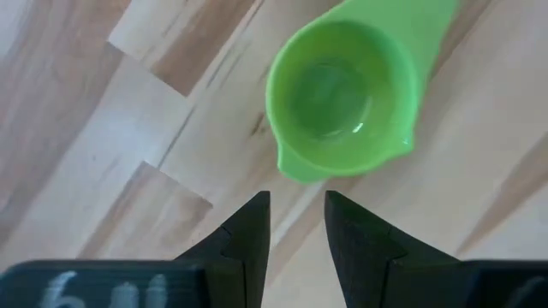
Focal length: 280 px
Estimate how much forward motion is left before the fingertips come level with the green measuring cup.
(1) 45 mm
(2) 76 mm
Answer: (1) 45 mm
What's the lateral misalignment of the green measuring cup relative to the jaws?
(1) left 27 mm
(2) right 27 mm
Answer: (2) right 27 mm
